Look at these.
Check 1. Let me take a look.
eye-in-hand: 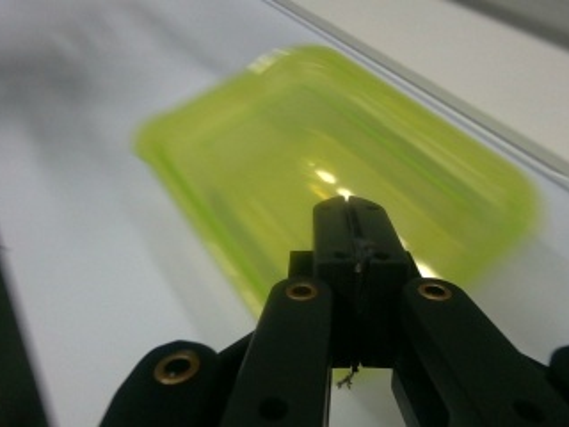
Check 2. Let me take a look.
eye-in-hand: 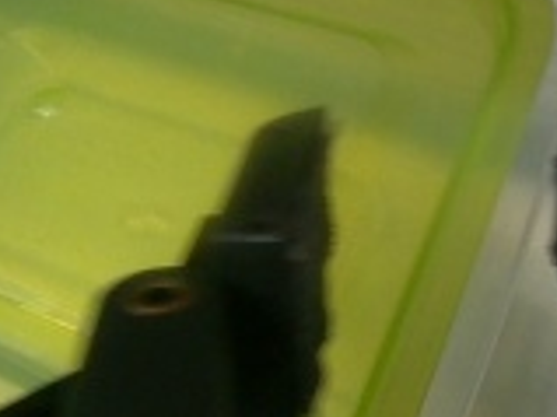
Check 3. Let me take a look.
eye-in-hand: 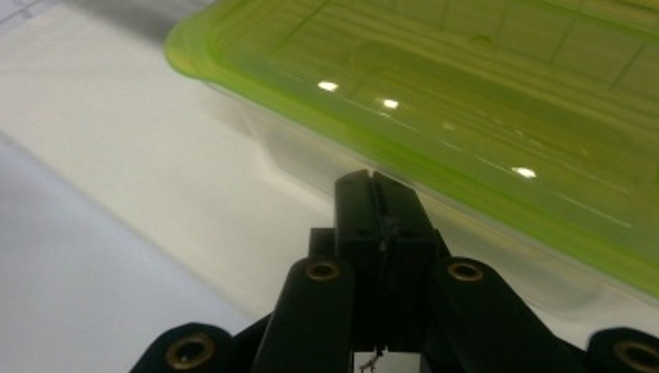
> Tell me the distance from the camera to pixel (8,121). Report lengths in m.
0.173 meters
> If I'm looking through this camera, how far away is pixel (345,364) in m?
0.052 meters
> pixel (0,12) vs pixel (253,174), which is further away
pixel (0,12)
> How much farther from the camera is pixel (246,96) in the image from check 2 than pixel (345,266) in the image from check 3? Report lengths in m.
0.091 meters
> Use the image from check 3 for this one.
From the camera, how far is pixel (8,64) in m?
0.195 meters
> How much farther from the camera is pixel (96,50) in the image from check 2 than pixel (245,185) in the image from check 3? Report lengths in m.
0.026 meters
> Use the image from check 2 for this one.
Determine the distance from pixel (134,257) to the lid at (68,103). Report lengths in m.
0.040 meters
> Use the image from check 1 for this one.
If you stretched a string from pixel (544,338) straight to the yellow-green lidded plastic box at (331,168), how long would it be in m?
0.131 meters
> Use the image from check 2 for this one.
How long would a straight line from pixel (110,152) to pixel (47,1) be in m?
0.041 meters
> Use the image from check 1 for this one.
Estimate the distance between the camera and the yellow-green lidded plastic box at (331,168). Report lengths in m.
0.222 meters
